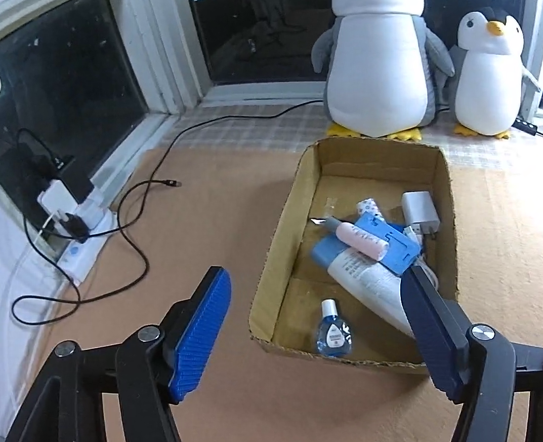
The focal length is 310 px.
Along the viewing direction, how far away is point (503, 74), in inches? Use a full sentence.

Along the camera's viewing axis, point (503, 74) is 12.6 in out.

Where in the image do you see a pink cylindrical stick, and how far from the camera (in inches)? It may not be in the frame, in which case answer 'null'.

(363, 241), 11.5 in

Check which of point (238, 156) and point (212, 256) is farther from the camera. Use a full sentence.

Of point (238, 156) and point (212, 256), the more distant from the viewpoint is point (238, 156).

Point to a small blue-liquid dropper bottle, then give the depth in inches. It may not be in the frame, in which case answer 'null'.

(333, 332), 10.4 in

